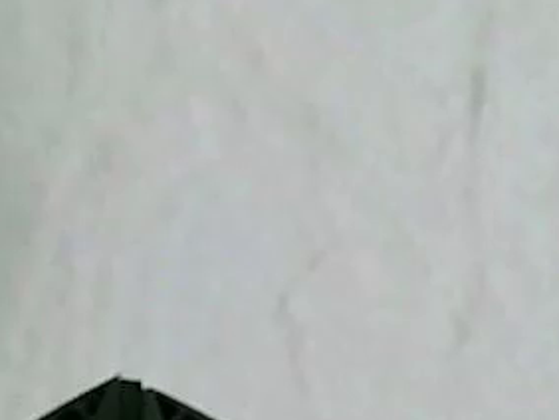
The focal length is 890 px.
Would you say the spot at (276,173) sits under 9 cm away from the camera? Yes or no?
no
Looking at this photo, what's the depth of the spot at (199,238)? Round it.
The distance from the camera to the spot at (199,238) comes out to 19 cm.
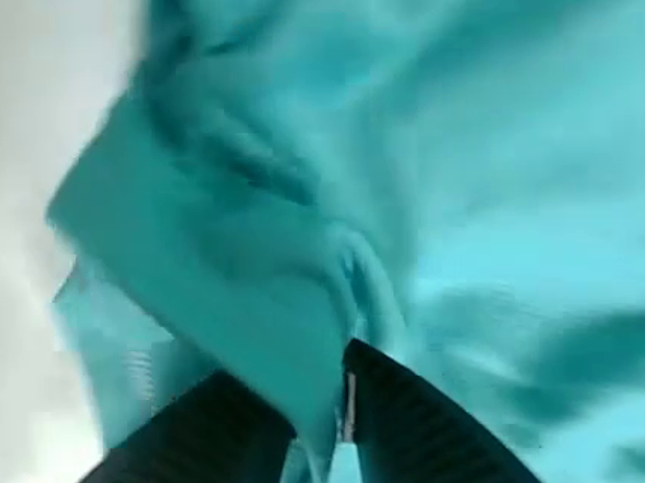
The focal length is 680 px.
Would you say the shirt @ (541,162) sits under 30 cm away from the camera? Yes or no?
yes
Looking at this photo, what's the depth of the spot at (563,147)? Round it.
The distance from the camera to the spot at (563,147) comes out to 13 cm.
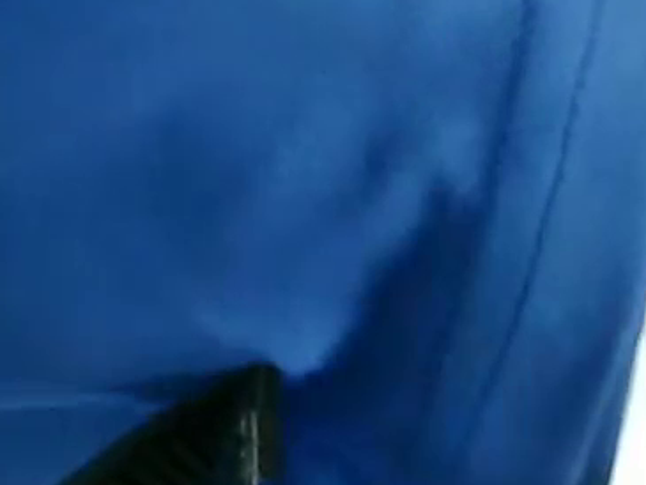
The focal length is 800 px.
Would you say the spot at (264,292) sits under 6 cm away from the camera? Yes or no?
no
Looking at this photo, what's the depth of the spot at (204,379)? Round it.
The distance from the camera to the spot at (204,379) comes out to 13 cm.
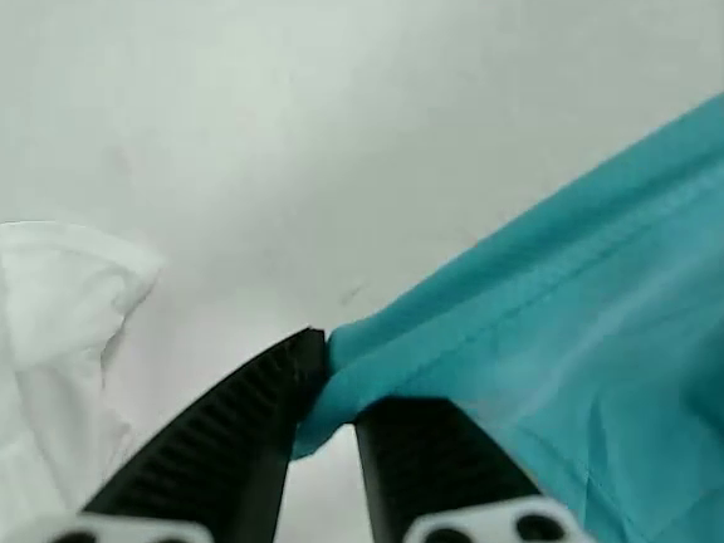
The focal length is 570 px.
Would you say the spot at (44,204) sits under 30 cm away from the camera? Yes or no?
no
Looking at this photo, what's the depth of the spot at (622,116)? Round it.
The distance from the camera to the spot at (622,116) comes out to 27 cm.
